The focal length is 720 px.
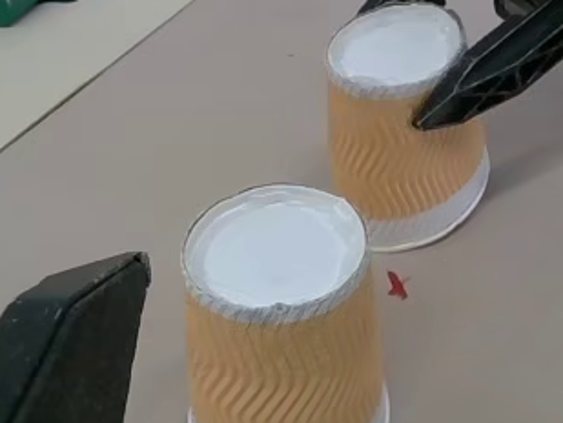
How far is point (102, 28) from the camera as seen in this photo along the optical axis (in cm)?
46.2

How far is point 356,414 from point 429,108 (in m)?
0.11

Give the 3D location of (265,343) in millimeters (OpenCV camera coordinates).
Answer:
(-4, 34, 183)

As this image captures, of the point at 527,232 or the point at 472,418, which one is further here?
the point at 527,232

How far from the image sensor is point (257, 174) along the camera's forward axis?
0.34 m

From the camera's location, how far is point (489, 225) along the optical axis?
303mm

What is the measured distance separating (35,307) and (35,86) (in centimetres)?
36.2

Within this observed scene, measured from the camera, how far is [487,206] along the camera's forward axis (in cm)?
31.2

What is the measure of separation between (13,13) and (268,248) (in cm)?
34.5

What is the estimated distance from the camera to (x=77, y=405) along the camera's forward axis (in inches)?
3.01

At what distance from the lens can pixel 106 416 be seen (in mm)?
87

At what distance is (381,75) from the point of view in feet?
0.86

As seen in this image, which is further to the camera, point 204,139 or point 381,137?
point 204,139

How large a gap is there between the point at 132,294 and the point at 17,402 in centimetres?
3.3

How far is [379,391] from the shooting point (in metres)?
0.22

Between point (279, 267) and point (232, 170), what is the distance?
16.3cm

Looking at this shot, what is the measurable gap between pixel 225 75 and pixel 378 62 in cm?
15.9

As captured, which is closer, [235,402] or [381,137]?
[235,402]

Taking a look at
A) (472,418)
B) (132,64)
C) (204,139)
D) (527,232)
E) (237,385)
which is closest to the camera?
(237,385)

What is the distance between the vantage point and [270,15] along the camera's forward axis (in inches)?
18.24

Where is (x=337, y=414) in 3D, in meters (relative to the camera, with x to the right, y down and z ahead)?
(0.016, 0.059, 0.207)

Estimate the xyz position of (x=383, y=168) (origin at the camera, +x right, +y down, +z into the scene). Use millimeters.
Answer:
(40, -17, 279)

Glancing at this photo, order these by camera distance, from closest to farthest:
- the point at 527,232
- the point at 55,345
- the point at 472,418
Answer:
the point at 55,345, the point at 472,418, the point at 527,232
